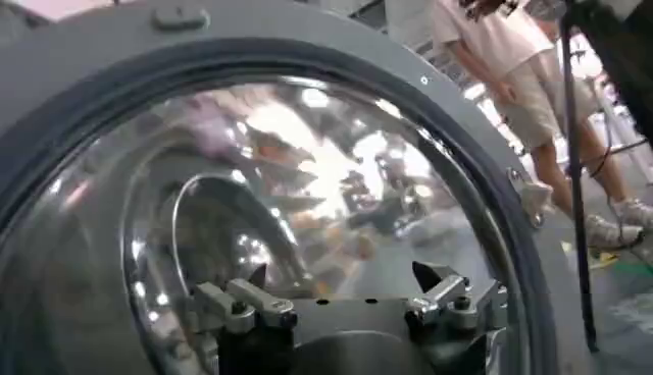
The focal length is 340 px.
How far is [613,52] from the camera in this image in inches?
37.68

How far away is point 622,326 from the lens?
0.93 m

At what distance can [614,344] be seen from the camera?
87.3 centimetres

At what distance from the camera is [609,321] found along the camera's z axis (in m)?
0.98

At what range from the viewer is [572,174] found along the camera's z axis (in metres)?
0.99

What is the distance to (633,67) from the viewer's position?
0.95 meters

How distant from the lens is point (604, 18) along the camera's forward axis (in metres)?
0.94
